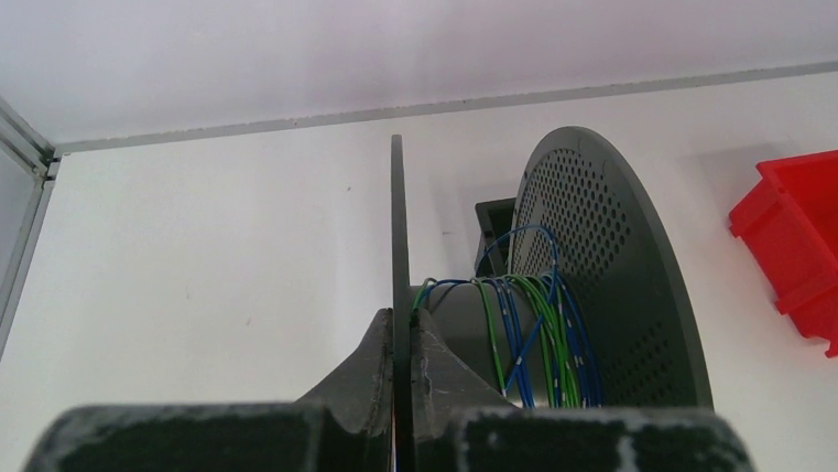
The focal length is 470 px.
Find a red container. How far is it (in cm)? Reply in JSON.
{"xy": [801, 217], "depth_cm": 41.8}
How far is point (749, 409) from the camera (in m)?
0.416
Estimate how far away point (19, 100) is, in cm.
54.6
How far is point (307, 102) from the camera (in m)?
0.597
